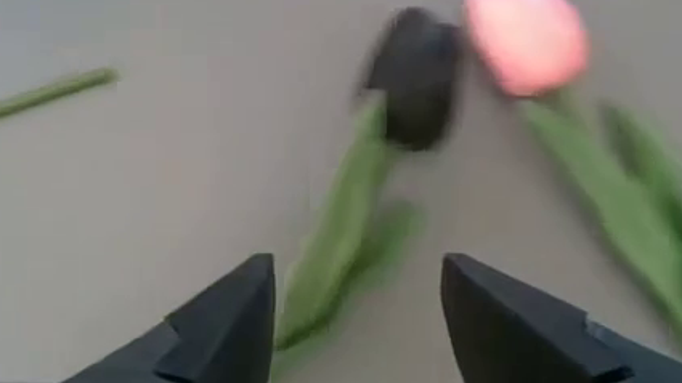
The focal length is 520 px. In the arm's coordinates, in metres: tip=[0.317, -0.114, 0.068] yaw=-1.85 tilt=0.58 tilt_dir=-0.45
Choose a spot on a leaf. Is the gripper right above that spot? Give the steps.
Leaf: pixel (326, 262)
Going straight down, the gripper lands at: (324, 296)
Gap right in the image ≈ 0.000 m
Gap up in the image ≈ 0.010 m
Image right, in the arm's axes = (cos(yaw), sin(yaw)) = (cos(-1.85), sin(-1.85)) = (-0.276, -0.961)
Image up, in the arm's axes = (-sin(yaw), cos(yaw)) = (0.961, -0.276)
Move = gap right × image right + gap up × image up = 0.000 × (-0.276, -0.961) + 0.010 × (0.961, -0.276) = (0.010, -0.003) m
New position = tip + move = (0.317, -0.114) + (0.010, -0.003) = (0.327, -0.117) m
Distance to move = √(0.010² + (-0.003)²) = 0.010 m
Lined up (within 0.02 m)? 0.010 < 0.02, so yes
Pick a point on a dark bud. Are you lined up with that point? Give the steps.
Dark bud: pixel (411, 71)
Going straight down, the gripper lands at: (324, 296)
Gap right in the image ≈ 0.027 m
Gap up in the image ≈ 0.072 m
Image right, in the arm's axes = (cos(yaw), sin(yaw)) = (cos(-1.85), sin(-1.85)) = (-0.276, -0.961)
Image up, in the arm's axes = (-sin(yaw), cos(yaw)) = (0.961, -0.276)
Move = gap right × image right + gap up × image up = 0.027 × (-0.276, -0.961) + 0.072 × (0.961, -0.276) = (0.062, -0.046) m
New position = tip + move = (0.317, -0.114) + (0.062, -0.046) = (0.379, -0.160) m
Distance to move = √(0.062² + (-0.046)²) = 0.077 m
Lined up (within 0.02 m)? 0.077 ≥ 0.02, so no
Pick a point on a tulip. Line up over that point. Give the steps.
Tulip: pixel (525, 28)
Going straight down, the gripper lands at: (324, 296)
Gap right in the image ≈ 0.068 m
Gap up in the image ≈ 0.091 m
Image right, in the arm's axes = (cos(yaw), sin(yaw)) = (cos(-1.85), sin(-1.85)) = (-0.276, -0.961)
Image up, in the arm's axes = (-sin(yaw), cos(yaw)) = (0.961, -0.276)
Move = gap right × image right + gap up × image up = 0.068 × (-0.276, -0.961) + 0.091 × (0.961, -0.276) = (0.069, -0.090) m
New position = tip + move = (0.317, -0.114) + (0.069, -0.090) = (0.386, -0.204) m
Distance to move = √(0.069² + (-0.090)²) = 0.113 m
Lined up before moving (within 0.02 m)? 0.113 ≥ 0.02, so no
